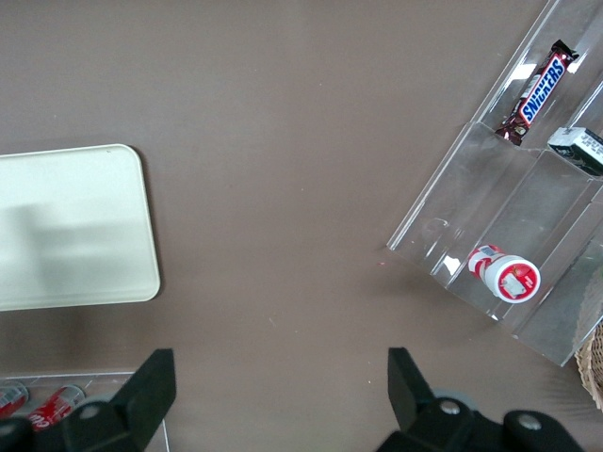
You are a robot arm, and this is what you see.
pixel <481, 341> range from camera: 61.4 cm
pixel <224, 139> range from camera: 58.2 cm
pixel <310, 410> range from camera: 65.5 cm
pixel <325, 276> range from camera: 61.2 cm
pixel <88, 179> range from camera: 60.8 cm
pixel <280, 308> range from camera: 62.6 cm
